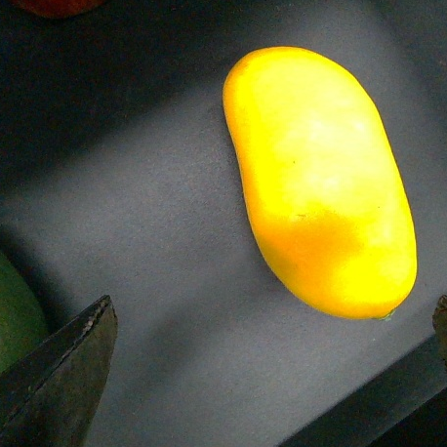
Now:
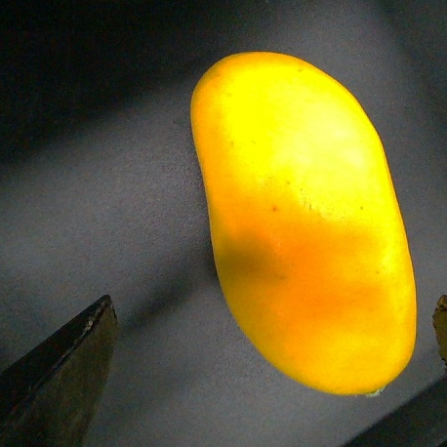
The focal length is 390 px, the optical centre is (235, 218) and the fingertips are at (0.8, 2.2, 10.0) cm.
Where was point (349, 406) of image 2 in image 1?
[367, 347]
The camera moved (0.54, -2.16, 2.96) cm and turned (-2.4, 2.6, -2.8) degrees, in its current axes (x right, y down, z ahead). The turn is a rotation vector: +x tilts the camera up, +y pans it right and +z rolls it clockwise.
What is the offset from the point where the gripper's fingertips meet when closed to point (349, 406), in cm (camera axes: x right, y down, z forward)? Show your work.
Same point in image 1: (367, 347)
Lens distortion: small
Without the rotation = (367, 347) rotated by (2.4, -2.6, 2.8) degrees = (340, 333)
Disparity in y = 333 - 406 = -73 px
Pixels from centre = 333 - 218 = 115 px
Depth = (focal length * move down - pixels from centre * move ahead) / disparity = (390 * (-2.16) - 115 * 2.96) / (-73) = (-842.4 - 340.4) / (-73) = -1182.8 / (-73) = 16.2 cm
Right of the camera = (x - centre x) * depth / focal length = (349 - 235) * 16.2 / 390 = 4.7 cm
Down from the camera = (y - centre y) * depth / focal length = (406 - 218) * 16.2 / 390 = 7.8 cm
Offset = (right, down, depth) - fingertips = (4.7, 7.8, 16.2) - (0.8, 2.2, 10.0) = (3.9, 5.6, 6.2) cm
Would closing now pinch that exact spot? no
